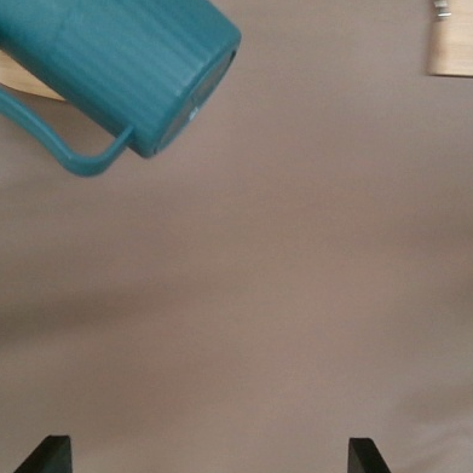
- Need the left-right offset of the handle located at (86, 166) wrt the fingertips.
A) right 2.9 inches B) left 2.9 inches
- B)
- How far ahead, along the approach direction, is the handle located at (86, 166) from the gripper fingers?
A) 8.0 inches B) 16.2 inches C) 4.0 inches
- C)
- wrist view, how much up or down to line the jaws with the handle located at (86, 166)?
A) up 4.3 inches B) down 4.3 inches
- A)
